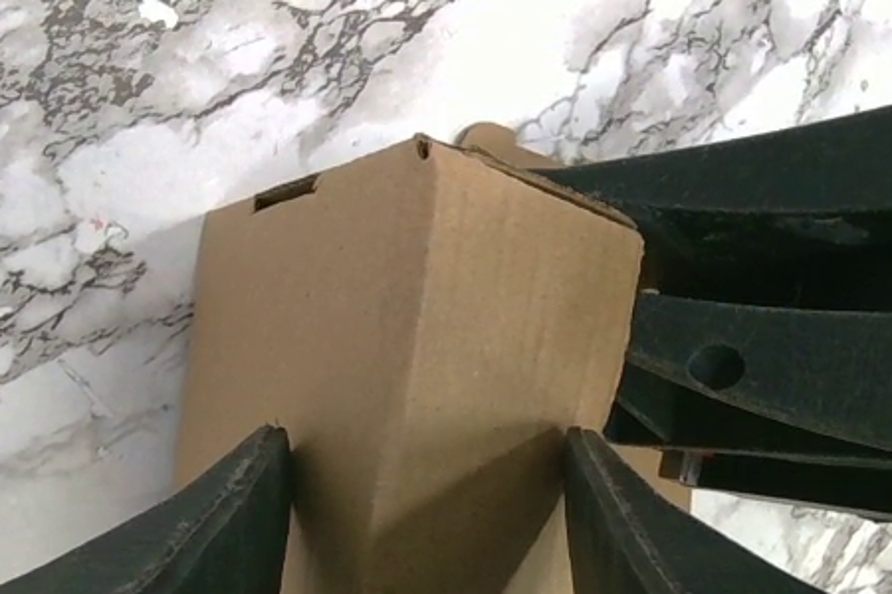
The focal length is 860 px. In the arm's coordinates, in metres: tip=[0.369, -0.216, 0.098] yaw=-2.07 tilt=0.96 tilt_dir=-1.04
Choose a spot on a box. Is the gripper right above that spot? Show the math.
Box: at (417, 290)
Where the gripper would land: (428, 446)
Error right in the image ≈ -0.011 m
Error up in the image ≈ 0.028 m
Image right, in the arm's axes = (cos(yaw), sin(yaw)) = (cos(-2.07), sin(-2.07)) = (-0.479, -0.878)
Image up, in the arm's axes = (-sin(yaw), cos(yaw)) = (0.878, -0.479)
Move = error right × image right + error up × image up = -0.011 × (-0.479, -0.878) + 0.028 × (0.878, -0.479) = (0.030, -0.004) m
Target = tip + move = (0.369, -0.216) + (0.030, -0.004) = (0.399, -0.220) m
Distance to move = √(0.030² + (-0.004)²) = 0.030 m
Lined up (within 0.02 m)? 0.030 ≥ 0.02, so no
